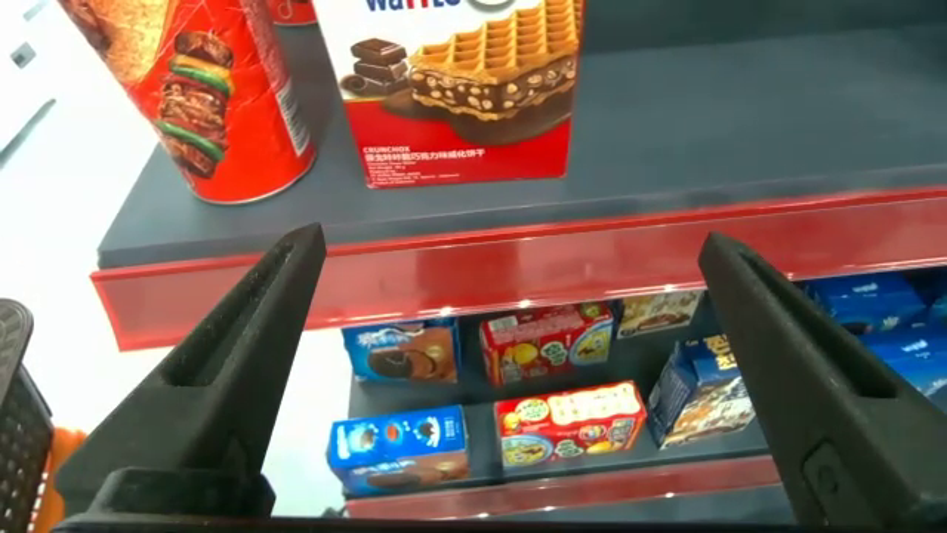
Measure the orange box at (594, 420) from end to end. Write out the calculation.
Actual size: about 14.2 cm
Edge pixels: (500, 436), (646, 412)
Size in pixels = sqrt((646 - 500)^2 + (436 - 412)^2) = 148 px
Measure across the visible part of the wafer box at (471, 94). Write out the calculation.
Actual size: about 9.1 cm
Edge pixels: (342, 94), (573, 94)
Size in pixels = 573 - 342 = 231 px
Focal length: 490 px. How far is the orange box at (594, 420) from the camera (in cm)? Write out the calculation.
Depth = focal length * actual size / size in pixels = 490 * 14.2 / 148 = 47.0 cm
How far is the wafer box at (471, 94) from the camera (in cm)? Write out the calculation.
Depth = focal length * actual size / size in pixels = 490 * 9.1 / 231 = 19.3 cm
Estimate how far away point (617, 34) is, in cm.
31.4
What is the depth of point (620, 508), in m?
0.533
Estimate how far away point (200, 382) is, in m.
0.082
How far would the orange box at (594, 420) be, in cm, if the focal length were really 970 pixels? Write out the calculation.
Depth = focal length * actual size / size in pixels = 970 * 14.2 / 148 = 93.1 cm
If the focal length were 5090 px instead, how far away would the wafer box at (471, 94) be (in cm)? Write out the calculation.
Depth = focal length * actual size / size in pixels = 5090 * 9.1 / 231 = 200.5 cm
